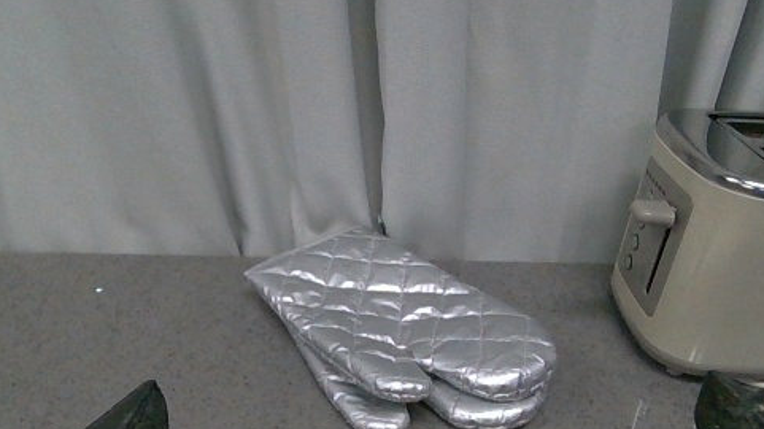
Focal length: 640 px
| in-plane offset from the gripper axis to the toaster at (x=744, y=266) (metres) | right: 0.266, down: 0.153 |
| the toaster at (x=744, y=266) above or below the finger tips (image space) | above |
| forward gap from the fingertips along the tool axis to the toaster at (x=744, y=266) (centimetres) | 32.2 |
